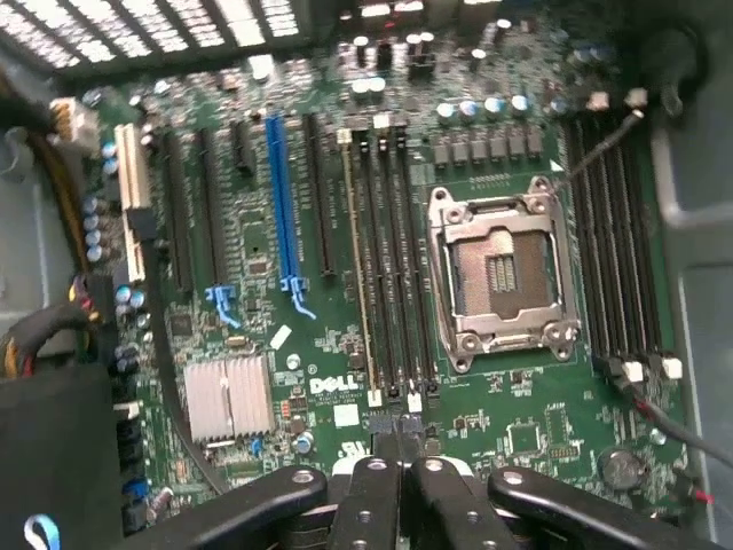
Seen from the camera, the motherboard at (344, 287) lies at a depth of 0.254 meters.
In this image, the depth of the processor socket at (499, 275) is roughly 0.249 meters.
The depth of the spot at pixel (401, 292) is 0.248 meters.
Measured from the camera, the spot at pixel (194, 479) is 0.255 meters away.
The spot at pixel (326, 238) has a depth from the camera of 0.246 meters.
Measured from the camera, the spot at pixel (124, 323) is 0.257 meters away.
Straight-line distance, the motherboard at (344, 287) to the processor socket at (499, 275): 0.086 meters.
